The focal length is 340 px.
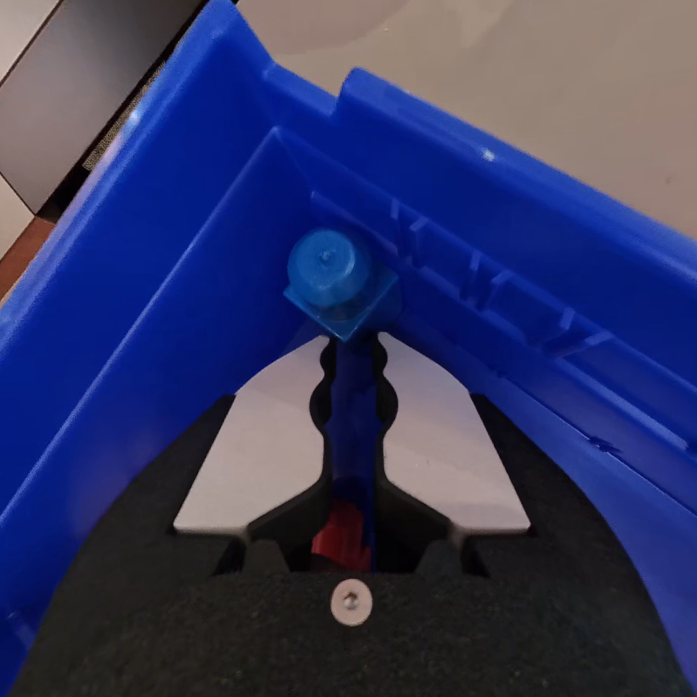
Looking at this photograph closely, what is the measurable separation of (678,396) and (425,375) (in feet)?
0.185

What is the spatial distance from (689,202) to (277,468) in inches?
7.24

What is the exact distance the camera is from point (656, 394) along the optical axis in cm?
7.6

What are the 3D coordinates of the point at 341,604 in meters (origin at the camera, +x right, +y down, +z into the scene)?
(-0.001, 0.038, 0.049)

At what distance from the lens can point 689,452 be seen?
0.083 m

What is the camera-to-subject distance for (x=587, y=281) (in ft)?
0.201

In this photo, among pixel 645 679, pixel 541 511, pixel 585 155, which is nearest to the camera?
pixel 645 679

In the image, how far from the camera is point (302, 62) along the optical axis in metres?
0.189

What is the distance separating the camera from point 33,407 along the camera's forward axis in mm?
92

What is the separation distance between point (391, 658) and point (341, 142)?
9.2 centimetres

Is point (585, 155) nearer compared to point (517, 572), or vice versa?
point (517, 572)

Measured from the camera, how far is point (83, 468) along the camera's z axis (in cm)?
11.6

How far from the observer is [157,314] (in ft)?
0.338

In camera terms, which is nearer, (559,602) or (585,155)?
(559,602)

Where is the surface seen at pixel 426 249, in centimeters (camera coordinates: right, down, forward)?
(2.1, -2.6, 9.0)

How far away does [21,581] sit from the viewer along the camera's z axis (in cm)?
12.4

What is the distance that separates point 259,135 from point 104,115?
196 millimetres

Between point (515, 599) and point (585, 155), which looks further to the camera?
point (585, 155)

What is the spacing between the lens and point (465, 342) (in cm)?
13.5

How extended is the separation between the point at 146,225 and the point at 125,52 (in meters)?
0.218

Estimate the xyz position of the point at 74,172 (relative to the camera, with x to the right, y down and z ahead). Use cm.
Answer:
(-16.9, -10.9, 22.4)

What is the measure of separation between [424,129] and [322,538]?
0.427 ft

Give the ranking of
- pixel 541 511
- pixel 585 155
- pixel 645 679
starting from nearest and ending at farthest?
pixel 645 679 < pixel 541 511 < pixel 585 155
